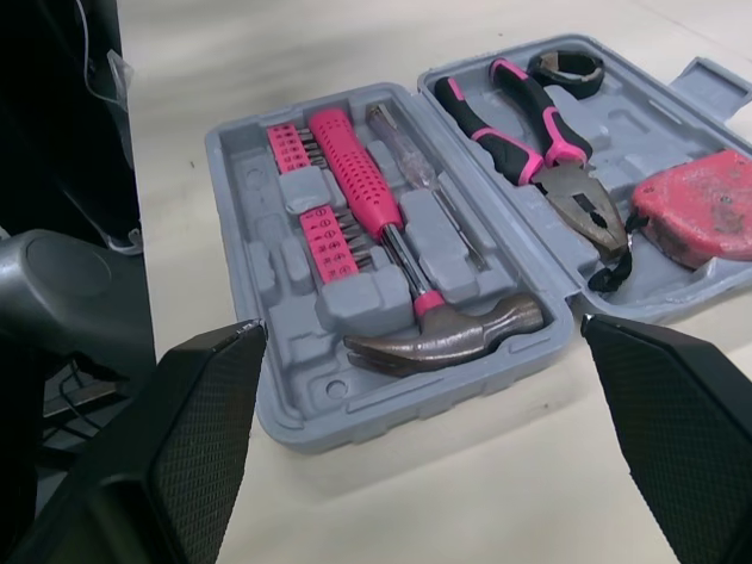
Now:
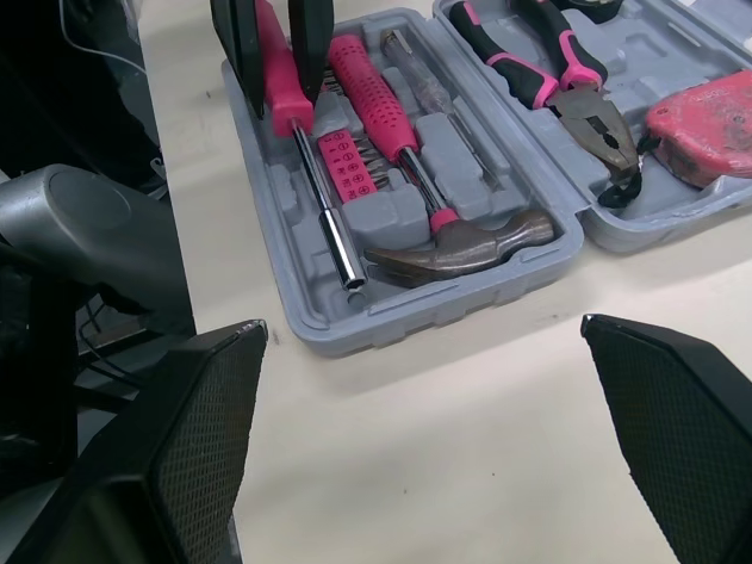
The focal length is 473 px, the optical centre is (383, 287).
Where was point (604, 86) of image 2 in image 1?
[589, 162]
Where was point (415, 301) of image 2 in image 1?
[397, 396]
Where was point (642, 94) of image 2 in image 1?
[628, 172]
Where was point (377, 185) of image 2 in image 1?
[359, 264]
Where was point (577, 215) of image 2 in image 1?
[567, 300]
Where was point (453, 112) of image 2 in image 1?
[438, 188]
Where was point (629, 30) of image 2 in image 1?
[611, 106]
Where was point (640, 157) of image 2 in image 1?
[629, 236]
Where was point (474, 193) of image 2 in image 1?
[460, 274]
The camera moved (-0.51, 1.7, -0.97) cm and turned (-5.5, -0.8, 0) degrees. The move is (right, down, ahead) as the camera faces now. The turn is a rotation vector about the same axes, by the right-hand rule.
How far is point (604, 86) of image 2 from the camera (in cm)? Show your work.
Match in image 1: (589, 162)
Lens distortion: small
Without the rotation = (589, 162) rotated by (5.5, 0.8, 0) degrees = (603, 111)
Shift in y = 111 - 86 = 25 px
Pixels from centre = 111 - 287 = -176 px
Depth = (focal length × move down - pixels from centre × move ahead) / shift = (473 × 1.7 - (-176) × (-0.97)) / 25 = (804.1 - 170.72) / 25 = 633.38 / 25 = 25.3 cm
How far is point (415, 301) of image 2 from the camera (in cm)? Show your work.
Match in image 1: (397, 396)
Lens distortion: small
Without the rotation = (397, 396) rotated by (5.5, 0.8, 0) degrees = (403, 349)
Shift in y = 349 - 301 = 48 px
Pixels from centre = 349 - 287 = 62 px
Depth = (focal length × move down - pixels from centre × move ahead) / shift = (473 × 1.7 - 62 × (-0.97)) / 48 = (804.1 - (-60.14)) / 48 = 864.24 / 48 = 18.0 cm
